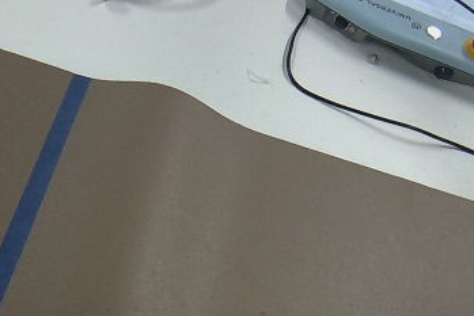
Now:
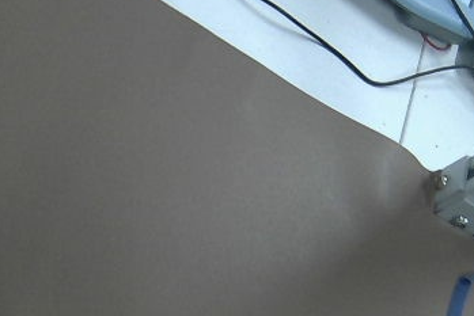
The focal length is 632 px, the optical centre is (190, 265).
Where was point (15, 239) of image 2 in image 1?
out of view
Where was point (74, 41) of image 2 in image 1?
[325, 229]
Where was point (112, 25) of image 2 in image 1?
[347, 204]
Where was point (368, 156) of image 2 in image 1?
out of view
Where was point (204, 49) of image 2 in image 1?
[427, 202]
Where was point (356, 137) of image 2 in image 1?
out of view
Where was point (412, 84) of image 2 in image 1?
out of view
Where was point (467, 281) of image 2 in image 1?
out of view
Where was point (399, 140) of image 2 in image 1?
out of view
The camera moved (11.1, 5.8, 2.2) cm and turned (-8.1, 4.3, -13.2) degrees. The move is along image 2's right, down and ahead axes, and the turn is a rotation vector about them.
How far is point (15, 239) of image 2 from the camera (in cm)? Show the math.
Same point in image 1: out of view, so can't triangulate
Depth by eye ≈ 26.6 cm
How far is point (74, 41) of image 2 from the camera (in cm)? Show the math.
Same point in image 1: (325, 229)
Lens distortion: small
Corrected for the turn = (325, 229) rotated by (8.1, -4.3, 13.2) degrees = (293, 167)
Shift in x = 293 - 74 = 219 px
Pixels from centre = 293 - 190 = 103 px
Depth = (focal length × move right - pixels from centre × move ahead) / shift = (632 × 11.1 - 103 × 2.2) / 219 = (7015.2 - 226.6) / 219 = 6788.6 / 219 = 31.0 cm
